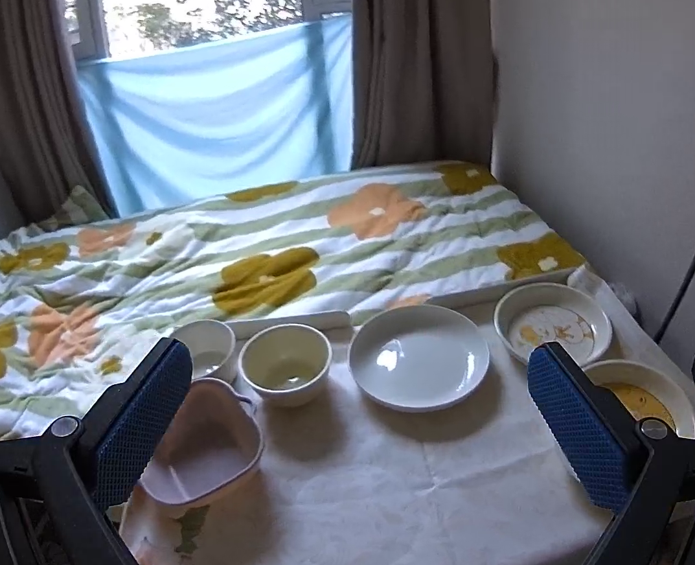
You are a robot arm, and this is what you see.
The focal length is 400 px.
range point [224, 445] to the white plate seen at [418, 356] (inches): 11.1
the pink heart-shaped dish seen at [206, 455] depth (from camera) (inches): 17.1
closest to lens, the counter seen at [362, 506] or the white plate seen at [418, 356]: counter
